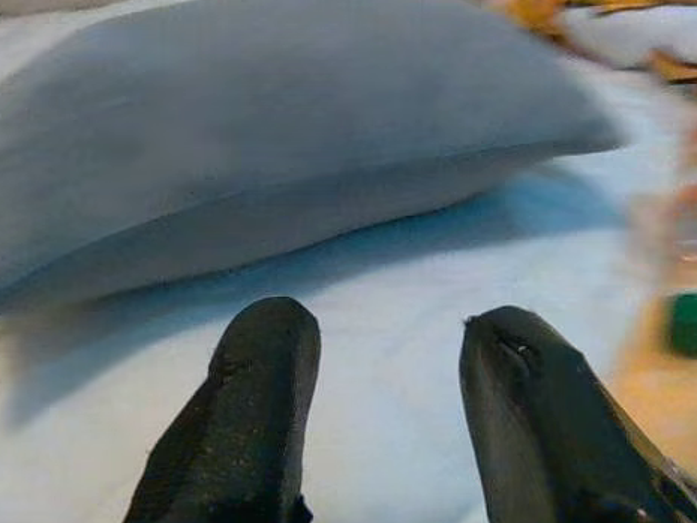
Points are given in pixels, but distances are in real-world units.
> Work out how far the spot at (426, 484) is from the spot at (177, 460).
28.2 centimeters
> I want to know how far the spot at (426, 484) is from the camera.
32.2 centimeters
> camera-to-spot at (594, 233) minus camera-to-spot at (51, 156)?
10.1 centimeters
> From this vantage point, how far off is the spot at (691, 516)?
6.2 centimeters
> The spot at (438, 93) closer than 22 centimeters to the lens?
no
